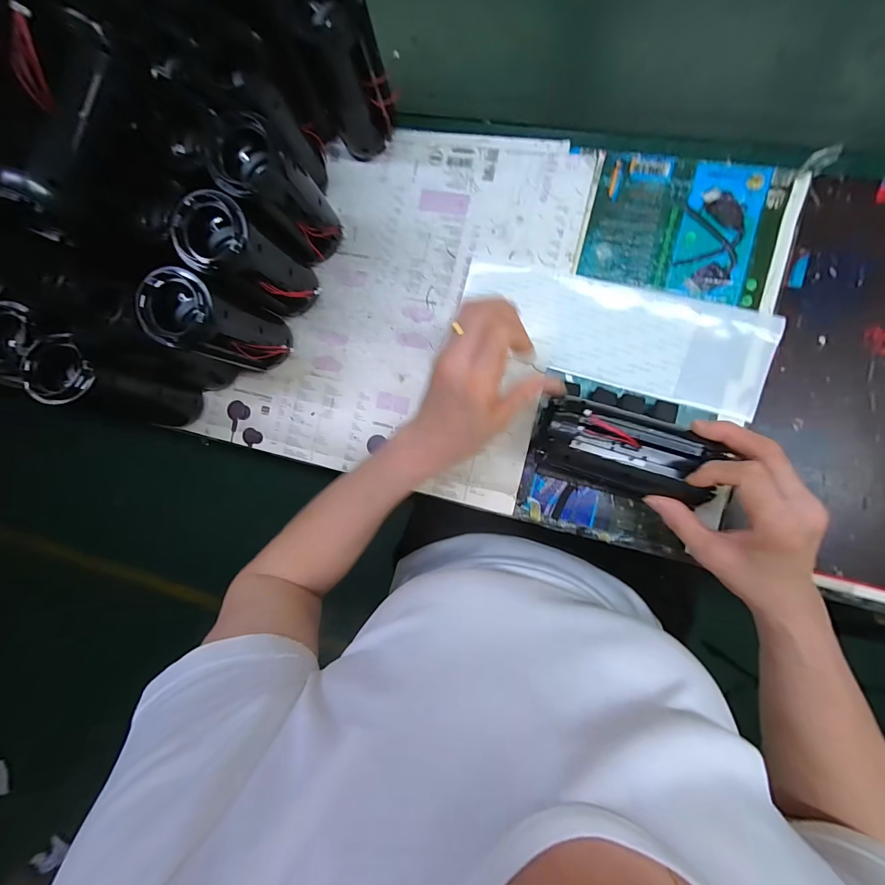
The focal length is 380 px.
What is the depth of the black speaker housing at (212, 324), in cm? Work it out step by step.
Opposite edges: (137, 285), (281, 363)
Actual size ≈ 15.9 cm
Size in the image = sqrt((281 - 137)^2 + (363 - 285)^2) = 164 px
Depth = focal length * actual size / size in the image = 380 * 15.9 / 164 = 36.8 cm
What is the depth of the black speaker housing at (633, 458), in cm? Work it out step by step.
Opposite edges: (535, 430), (713, 489)
Actual size ≈ 16.5 cm
Size in the image = sqrt((713 - 535)^2 + (489 - 430)^2) = 188 px
Depth = focal length * actual size / size in the image = 380 * 16.5 / 188 = 33.4 cm
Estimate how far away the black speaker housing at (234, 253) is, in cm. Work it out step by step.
Opposite edges: (179, 200), (303, 312)
Actual size ≈ 16.0 cm
Size in the image = sqrt((303 - 179)^2 + (312 - 200)^2) = 167 px
Depth = focal length * actual size / size in the image = 380 * 16.0 / 167 = 36.4 cm
